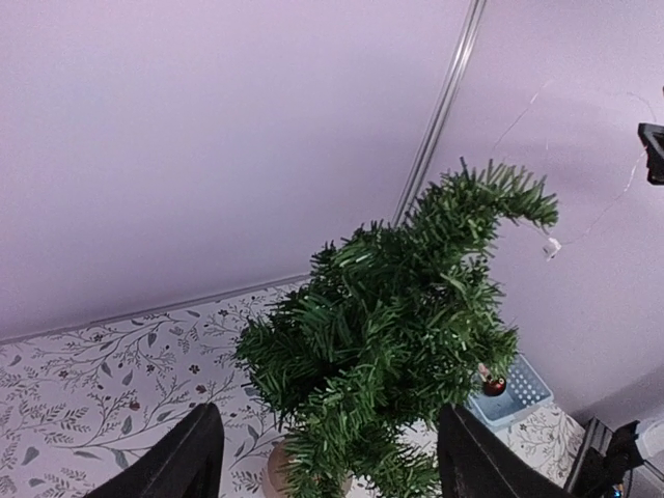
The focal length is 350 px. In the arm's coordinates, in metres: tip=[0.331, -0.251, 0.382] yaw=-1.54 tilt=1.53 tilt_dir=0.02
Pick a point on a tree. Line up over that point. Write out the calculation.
Tree: at (358, 357)
Where the gripper would land: below the image
Error right in the image ≈ 0.034 m
Error up in the image ≈ 0.086 m
Image right, in the arm's axes = (cos(yaw), sin(yaw)) = (cos(-1.54), sin(-1.54)) = (0.031, -1.000)
Image up, in the arm's axes = (-sin(yaw), cos(yaw)) = (1.000, 0.031)
Move = error right × image right + error up × image up = 0.034 × (0.031, -1.000) + 0.086 × (1.000, 0.031) = (0.087, -0.031) m
Target = tip + move = (0.331, -0.251) + (0.087, -0.031) = (0.418, -0.282) m
Distance to move = √(0.087² + (-0.031)²) = 0.092 m
Lined up before the move (within 0.02 m)? 0.092 ≥ 0.02, so no
